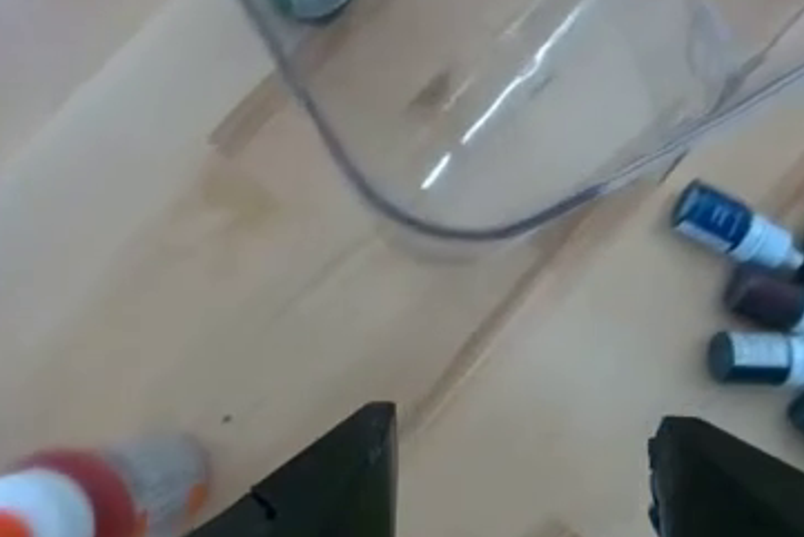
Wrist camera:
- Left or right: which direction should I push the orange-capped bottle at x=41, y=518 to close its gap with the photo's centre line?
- right
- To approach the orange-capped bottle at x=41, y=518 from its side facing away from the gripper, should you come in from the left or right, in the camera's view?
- left
